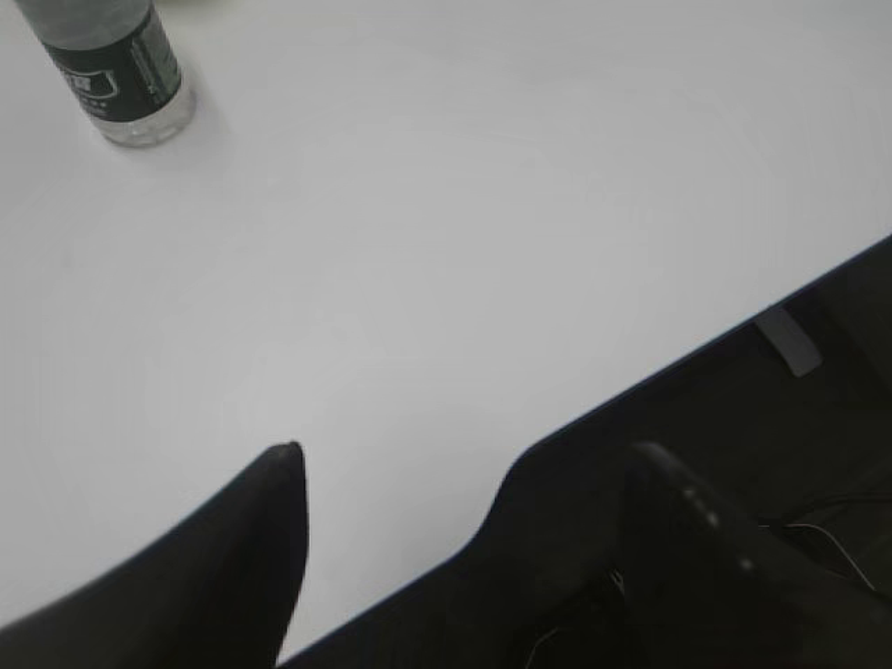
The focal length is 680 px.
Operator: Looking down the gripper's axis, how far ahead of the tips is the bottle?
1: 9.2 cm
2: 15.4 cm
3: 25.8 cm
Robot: 3
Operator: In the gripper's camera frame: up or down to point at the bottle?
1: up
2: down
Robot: 1
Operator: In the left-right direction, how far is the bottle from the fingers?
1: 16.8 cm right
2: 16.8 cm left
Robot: 2
